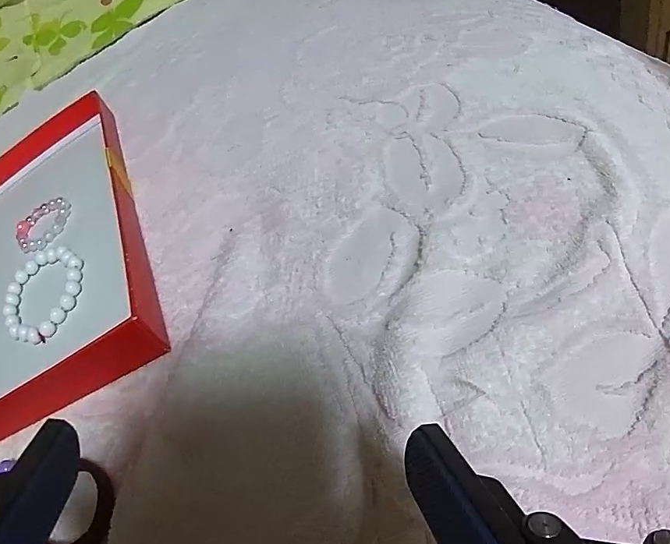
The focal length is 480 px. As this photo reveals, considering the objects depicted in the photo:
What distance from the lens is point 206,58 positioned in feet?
1.262

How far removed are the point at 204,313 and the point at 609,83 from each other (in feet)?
0.889

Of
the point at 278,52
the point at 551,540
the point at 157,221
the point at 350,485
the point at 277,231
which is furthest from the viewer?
the point at 278,52

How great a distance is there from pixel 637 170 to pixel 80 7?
76.3 cm

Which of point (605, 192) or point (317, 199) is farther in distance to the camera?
point (317, 199)

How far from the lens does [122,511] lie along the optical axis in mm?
159

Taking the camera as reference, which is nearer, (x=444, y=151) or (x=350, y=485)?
(x=350, y=485)

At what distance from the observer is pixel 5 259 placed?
28.3cm

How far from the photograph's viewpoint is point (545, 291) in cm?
18.0

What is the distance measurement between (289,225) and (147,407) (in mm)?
110

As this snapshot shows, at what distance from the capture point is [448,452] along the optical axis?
0.329 feet

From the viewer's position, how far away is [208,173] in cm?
28.1

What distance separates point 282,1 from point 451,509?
464 mm

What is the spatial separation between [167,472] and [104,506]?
32 millimetres

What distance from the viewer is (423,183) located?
0.752 ft

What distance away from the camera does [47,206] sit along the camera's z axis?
29.8 centimetres

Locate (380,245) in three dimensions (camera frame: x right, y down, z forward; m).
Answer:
(0.020, -0.012, 0.214)

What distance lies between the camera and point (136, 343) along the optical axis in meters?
0.193

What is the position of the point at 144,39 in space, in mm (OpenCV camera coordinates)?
(-214, -284, 493)

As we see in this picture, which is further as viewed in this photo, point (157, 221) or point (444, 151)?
point (157, 221)

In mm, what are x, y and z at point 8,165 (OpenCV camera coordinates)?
(-282, -100, 344)

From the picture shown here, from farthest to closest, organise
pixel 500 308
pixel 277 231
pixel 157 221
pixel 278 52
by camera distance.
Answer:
pixel 278 52 → pixel 157 221 → pixel 277 231 → pixel 500 308
